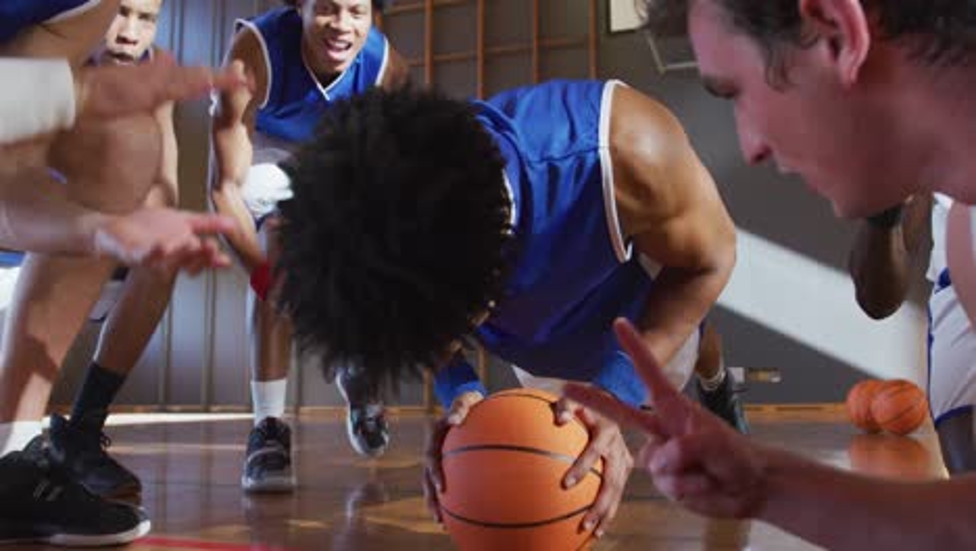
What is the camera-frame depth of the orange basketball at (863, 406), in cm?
473.8
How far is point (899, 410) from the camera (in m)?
4.645
